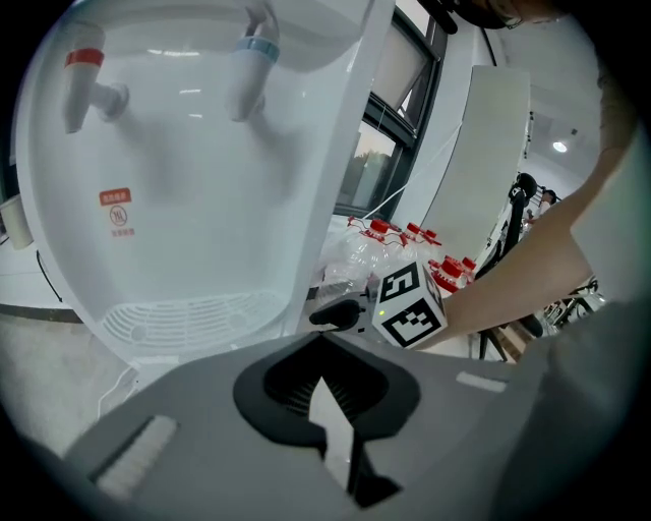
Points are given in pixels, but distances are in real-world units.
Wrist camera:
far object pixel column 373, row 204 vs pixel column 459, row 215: pixel column 373, row 204
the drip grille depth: 12.9 cm
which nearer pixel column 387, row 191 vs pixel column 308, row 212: pixel column 308, row 212
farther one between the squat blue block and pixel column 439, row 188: squat blue block not visible
